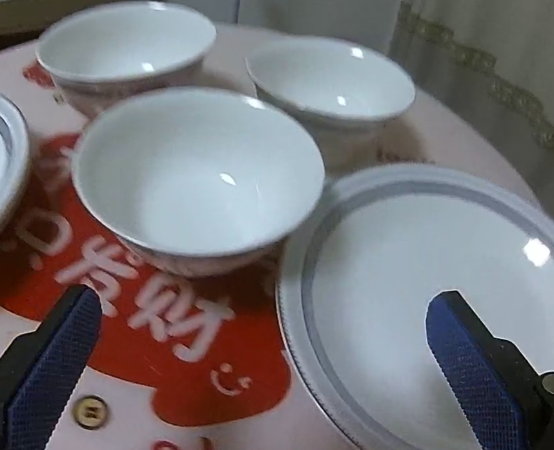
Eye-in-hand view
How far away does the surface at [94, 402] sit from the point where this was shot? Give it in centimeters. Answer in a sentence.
I'd estimate 14.9 cm.
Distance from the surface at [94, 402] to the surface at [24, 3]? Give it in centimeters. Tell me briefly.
roughly 146.8 cm
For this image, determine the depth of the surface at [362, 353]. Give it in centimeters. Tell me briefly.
Roughly 17.9 cm from the viewpoint.
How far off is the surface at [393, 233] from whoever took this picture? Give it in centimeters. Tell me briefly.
Somewhere near 23.1 cm.
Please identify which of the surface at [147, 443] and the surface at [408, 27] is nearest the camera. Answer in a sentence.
The surface at [147, 443] is closest.
